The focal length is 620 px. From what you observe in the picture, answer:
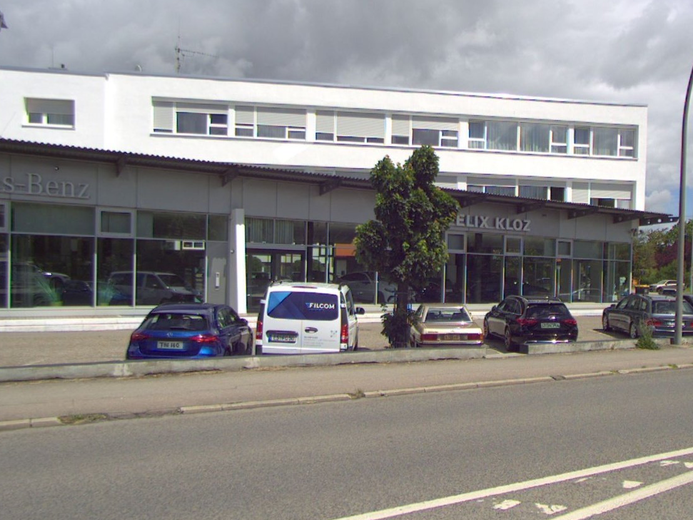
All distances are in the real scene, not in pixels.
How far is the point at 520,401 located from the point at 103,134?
28227mm

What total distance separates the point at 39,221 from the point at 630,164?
93.5 ft

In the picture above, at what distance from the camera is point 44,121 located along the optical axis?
30637 millimetres

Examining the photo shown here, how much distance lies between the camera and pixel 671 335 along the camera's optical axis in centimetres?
1571

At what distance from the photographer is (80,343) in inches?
610

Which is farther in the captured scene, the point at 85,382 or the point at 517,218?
the point at 517,218

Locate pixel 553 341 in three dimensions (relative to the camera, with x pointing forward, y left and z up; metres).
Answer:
(13.57, -4.67, -1.77)

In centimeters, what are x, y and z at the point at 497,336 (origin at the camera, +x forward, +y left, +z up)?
(1838, -461, -225)

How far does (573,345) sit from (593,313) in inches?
580

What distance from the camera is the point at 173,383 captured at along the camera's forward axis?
848cm

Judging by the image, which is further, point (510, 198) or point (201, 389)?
point (510, 198)

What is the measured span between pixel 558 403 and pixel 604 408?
0.54 m

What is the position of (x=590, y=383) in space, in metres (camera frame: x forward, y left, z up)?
(9.21, -3.77, -1.83)

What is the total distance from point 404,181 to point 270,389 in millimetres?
6787

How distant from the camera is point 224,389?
8088 mm

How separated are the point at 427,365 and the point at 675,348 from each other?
7090 mm

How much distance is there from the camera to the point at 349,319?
1327cm

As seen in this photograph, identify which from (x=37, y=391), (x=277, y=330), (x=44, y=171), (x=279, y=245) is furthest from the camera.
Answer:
(x=279, y=245)

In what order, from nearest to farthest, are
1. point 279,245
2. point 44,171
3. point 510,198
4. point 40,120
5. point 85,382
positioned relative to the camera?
point 85,382 < point 44,171 < point 279,245 < point 510,198 < point 40,120

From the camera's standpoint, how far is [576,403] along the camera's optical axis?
7578 millimetres

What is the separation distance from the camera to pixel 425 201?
14037mm

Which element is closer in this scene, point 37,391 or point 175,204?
point 37,391

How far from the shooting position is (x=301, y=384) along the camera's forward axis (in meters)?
8.41
